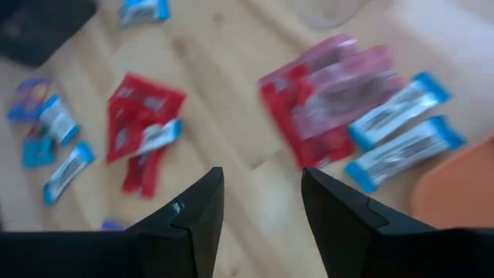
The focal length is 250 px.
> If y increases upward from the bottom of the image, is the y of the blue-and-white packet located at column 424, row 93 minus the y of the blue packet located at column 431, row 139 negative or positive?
positive
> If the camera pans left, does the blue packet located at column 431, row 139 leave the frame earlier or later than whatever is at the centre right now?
earlier
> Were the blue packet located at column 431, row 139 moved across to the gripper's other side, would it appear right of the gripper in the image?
no
